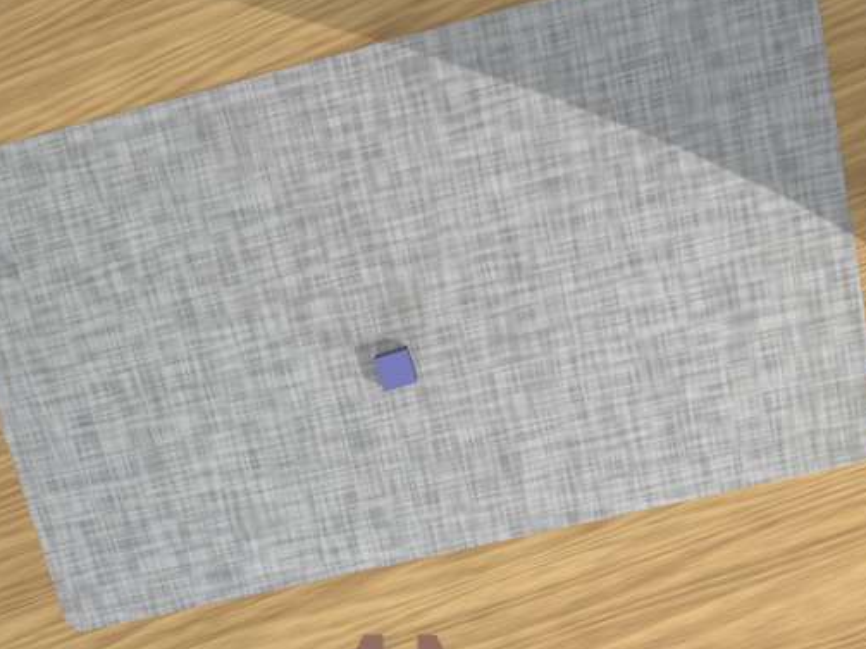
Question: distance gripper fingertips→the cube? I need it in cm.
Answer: Approximately 26.9 cm.

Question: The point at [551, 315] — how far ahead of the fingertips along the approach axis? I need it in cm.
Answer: 28.7 cm or so.

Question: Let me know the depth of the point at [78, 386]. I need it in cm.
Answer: Close to 46.4 cm.

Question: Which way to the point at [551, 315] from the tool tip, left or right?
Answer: I'd say right.

